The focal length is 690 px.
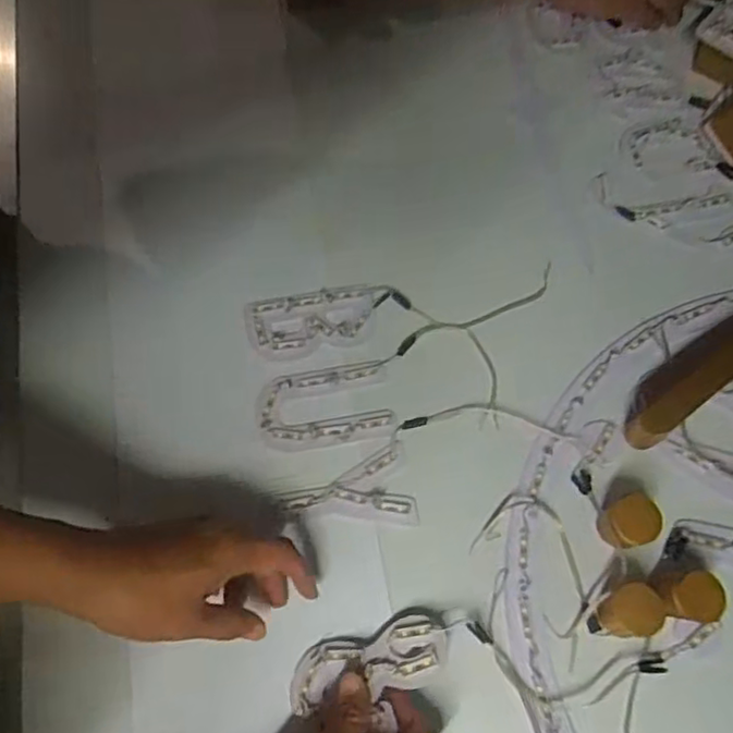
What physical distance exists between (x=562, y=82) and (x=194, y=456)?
483 millimetres

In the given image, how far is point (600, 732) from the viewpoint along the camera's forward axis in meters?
0.470

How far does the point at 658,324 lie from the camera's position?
1.889 feet

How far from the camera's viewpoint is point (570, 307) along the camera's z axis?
0.584m

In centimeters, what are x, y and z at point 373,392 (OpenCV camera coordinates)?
(0.5, 2.1, 56.4)

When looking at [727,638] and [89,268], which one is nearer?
[727,638]

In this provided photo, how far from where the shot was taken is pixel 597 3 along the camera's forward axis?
26.14 inches

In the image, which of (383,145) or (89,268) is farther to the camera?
(383,145)

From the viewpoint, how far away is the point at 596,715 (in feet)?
1.552

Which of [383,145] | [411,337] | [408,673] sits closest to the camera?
[408,673]

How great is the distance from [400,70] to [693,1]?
0.914 feet

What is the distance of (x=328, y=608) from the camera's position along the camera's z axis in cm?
51.0

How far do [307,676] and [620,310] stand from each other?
376 millimetres

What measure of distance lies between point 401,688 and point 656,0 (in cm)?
64.0

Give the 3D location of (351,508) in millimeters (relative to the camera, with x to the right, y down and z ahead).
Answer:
(-12, 108, 530)

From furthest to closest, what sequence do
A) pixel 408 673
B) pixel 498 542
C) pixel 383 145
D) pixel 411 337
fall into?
pixel 383 145 > pixel 411 337 > pixel 498 542 > pixel 408 673

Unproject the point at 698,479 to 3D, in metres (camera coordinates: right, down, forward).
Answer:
(0.251, 0.086, 0.525)

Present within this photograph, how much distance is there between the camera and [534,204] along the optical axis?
61.3 cm

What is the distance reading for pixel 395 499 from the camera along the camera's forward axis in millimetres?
532

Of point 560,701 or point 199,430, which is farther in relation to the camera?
point 199,430

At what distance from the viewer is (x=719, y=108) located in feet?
2.131

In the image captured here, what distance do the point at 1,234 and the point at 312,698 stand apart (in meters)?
0.466

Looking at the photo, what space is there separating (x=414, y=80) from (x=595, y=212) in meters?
0.219
